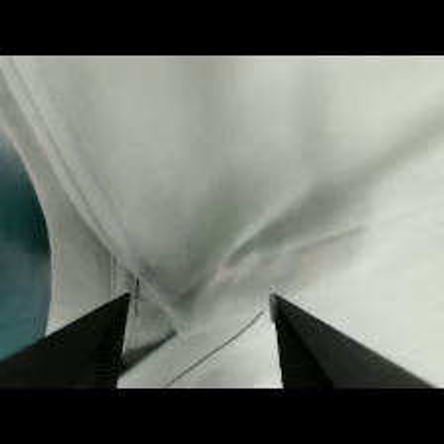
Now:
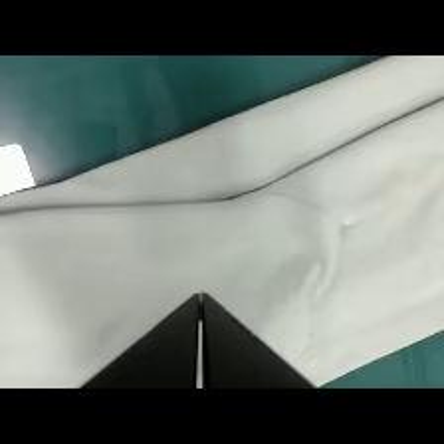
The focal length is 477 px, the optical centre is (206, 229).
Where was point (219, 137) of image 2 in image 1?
out of view
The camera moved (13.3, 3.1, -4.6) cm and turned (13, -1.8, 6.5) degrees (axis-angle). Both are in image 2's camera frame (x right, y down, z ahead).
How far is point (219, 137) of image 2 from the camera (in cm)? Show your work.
Same point in image 1: out of view, so can't triangulate
Depth by eye ≈ 23.9 cm
